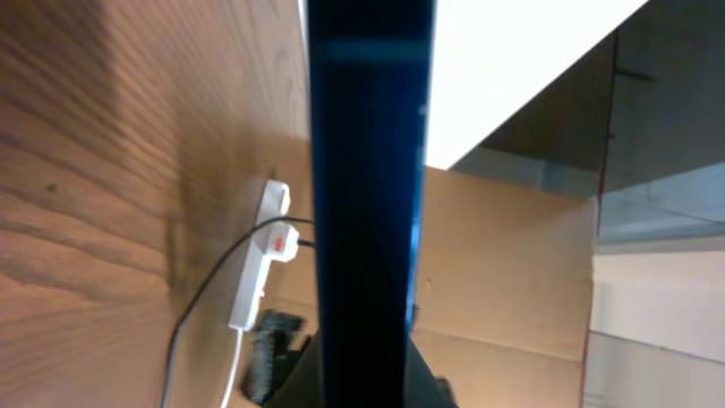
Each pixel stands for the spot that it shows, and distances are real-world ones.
1. what is distance between the spot at x=698, y=321 and the spot at x=443, y=266
Approx. 84.2 inches
2. What is the depth value of the spot at x=698, y=321?
Approx. 81.9 inches
3. What's the range from the camera to the spot at x=75, y=214?
Approx. 6.3 inches
4. In this picture, how far from the camera is the spot at x=233, y=101?
Approx. 12.6 inches
5. The spot at x=93, y=223 or the spot at x=443, y=266: which one is nearer the camera?
The spot at x=93, y=223
